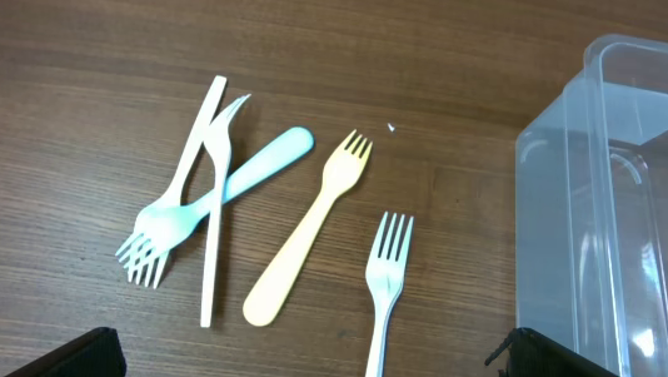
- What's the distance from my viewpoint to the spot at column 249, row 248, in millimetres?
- About 276 mm
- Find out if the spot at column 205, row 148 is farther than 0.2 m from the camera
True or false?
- True
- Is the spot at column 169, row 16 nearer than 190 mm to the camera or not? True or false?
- False
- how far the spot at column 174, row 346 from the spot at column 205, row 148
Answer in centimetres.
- About 13.9 cm
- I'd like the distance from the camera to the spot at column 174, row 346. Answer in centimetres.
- About 24.7 cm
